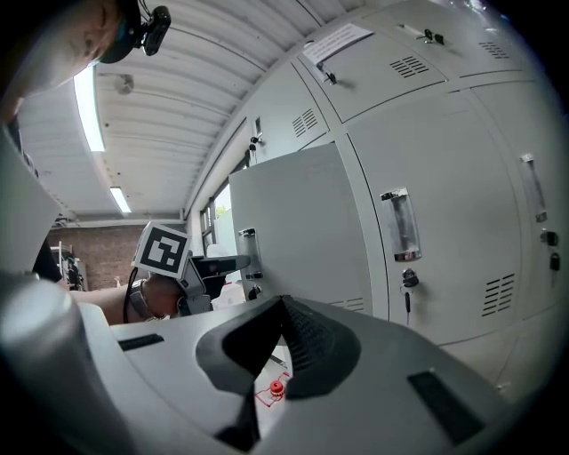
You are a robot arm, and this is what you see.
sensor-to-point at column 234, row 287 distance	129.1 cm
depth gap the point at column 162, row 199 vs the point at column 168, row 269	254.9 cm
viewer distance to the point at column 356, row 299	21.6 cm
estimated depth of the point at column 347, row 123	22.1 cm
